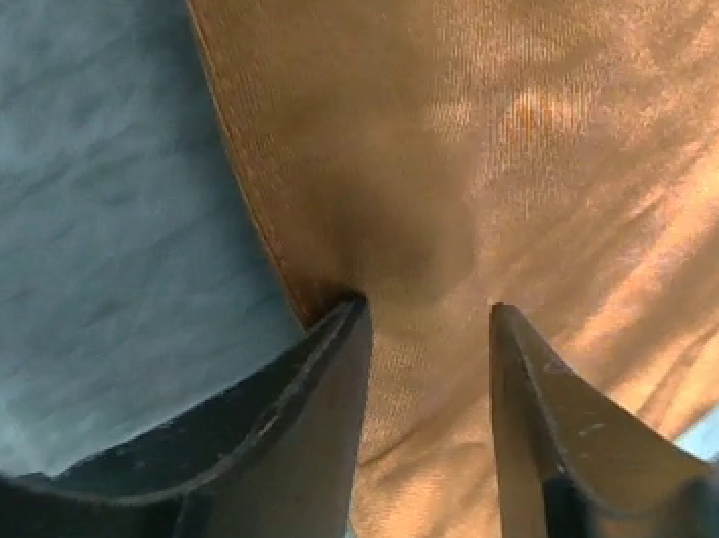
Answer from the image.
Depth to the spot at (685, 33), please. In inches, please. 6
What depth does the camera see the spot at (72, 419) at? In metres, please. 0.13
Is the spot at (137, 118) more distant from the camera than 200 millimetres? no
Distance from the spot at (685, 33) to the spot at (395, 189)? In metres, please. 0.07
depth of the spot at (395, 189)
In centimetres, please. 13
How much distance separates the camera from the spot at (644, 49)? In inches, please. 6
